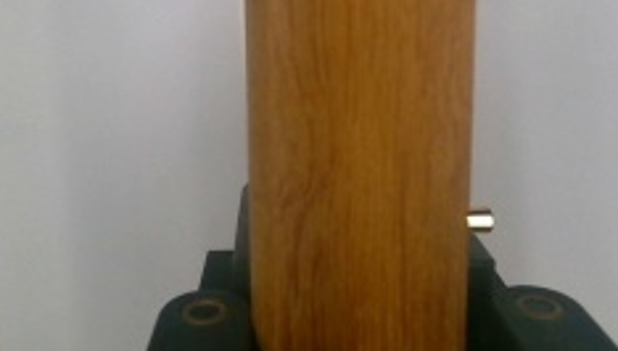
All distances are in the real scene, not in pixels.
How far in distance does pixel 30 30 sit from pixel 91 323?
0.416 ft

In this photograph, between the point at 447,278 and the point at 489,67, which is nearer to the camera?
the point at 447,278

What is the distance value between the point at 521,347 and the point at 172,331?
0.04m

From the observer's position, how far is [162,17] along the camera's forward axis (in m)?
0.24

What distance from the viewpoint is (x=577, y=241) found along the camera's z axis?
24.6 cm

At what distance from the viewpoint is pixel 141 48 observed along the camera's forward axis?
0.24 m

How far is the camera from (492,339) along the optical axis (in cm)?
7.6

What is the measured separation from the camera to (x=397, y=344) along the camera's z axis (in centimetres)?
7.0

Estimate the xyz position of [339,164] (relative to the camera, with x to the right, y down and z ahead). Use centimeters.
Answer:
(0.3, -0.1, 6.7)

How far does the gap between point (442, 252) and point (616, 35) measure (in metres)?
0.22

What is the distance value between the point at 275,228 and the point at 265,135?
1.1 cm

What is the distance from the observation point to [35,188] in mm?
238

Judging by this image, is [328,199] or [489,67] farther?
[489,67]

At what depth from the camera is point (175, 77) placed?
24.0cm

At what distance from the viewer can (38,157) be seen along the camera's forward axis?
0.24 m

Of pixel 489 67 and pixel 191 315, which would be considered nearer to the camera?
pixel 191 315

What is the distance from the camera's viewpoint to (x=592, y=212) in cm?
24.6

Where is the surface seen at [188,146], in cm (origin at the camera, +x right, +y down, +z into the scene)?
(-5.1, -1.2, 24.0)

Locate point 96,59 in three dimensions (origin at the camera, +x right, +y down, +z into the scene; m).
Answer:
(-0.090, -0.049, 0.239)

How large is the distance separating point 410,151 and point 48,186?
0.21 metres
